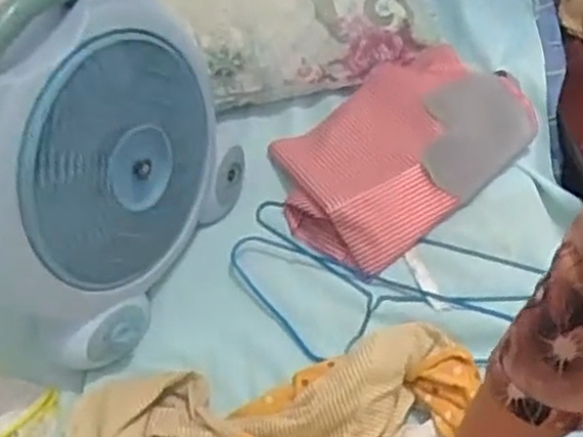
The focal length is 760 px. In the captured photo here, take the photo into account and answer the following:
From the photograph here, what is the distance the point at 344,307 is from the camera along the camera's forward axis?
91.2cm

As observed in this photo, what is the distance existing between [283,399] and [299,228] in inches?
9.42

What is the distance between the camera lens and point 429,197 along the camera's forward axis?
0.960 metres

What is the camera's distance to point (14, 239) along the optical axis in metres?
0.818

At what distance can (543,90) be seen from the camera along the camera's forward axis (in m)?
1.064

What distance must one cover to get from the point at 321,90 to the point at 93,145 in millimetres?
406

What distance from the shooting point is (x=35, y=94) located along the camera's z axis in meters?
0.739

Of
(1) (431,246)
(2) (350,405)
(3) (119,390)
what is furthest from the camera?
(1) (431,246)

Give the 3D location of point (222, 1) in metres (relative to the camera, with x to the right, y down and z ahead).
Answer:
(-0.089, -0.295, 1.084)

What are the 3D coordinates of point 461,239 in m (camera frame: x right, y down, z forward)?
(0.211, 0.027, 0.929)

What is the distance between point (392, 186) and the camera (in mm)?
958

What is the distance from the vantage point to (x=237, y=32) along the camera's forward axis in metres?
1.047

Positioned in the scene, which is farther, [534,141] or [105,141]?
[534,141]

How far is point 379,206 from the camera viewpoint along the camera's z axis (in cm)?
94.9

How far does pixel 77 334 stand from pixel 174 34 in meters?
0.342

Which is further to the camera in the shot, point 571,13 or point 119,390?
point 571,13

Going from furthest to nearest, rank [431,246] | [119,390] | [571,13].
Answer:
[571,13]
[431,246]
[119,390]

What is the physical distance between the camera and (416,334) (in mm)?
793

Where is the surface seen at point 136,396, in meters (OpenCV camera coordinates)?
(-0.160, 0.189, 0.848)

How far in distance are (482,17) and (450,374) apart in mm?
645

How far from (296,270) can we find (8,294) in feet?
1.004

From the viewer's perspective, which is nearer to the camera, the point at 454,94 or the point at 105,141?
the point at 105,141

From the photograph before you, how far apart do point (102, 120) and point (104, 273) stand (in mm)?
167
